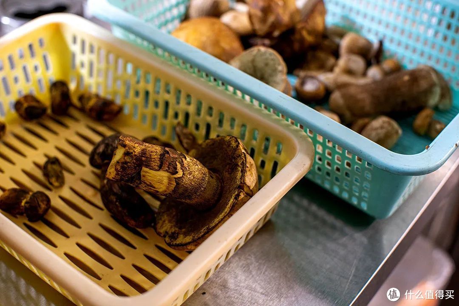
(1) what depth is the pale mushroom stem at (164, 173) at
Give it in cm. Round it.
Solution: I'd estimate 57 cm.
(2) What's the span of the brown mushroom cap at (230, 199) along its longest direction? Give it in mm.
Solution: It comes to about 109 mm.
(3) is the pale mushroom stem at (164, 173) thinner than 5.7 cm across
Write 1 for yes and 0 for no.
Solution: 1
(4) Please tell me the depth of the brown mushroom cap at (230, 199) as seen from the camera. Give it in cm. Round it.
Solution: It's about 59 cm away.
